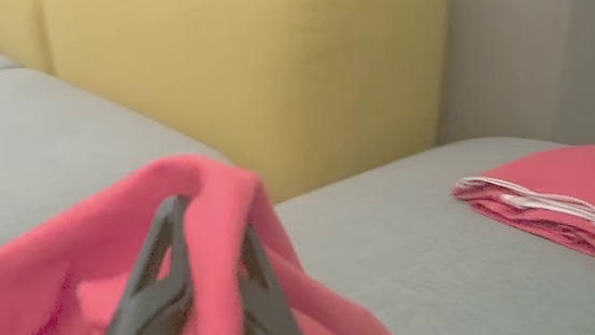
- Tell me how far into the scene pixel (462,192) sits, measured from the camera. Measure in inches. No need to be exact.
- 21 in
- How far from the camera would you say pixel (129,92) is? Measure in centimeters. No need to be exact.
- 110 cm
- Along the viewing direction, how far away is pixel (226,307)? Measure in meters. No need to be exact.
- 0.07 m
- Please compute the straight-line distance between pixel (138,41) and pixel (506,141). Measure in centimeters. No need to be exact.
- 67 cm
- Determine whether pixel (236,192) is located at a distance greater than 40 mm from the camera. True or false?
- True
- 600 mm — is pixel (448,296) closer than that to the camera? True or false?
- True
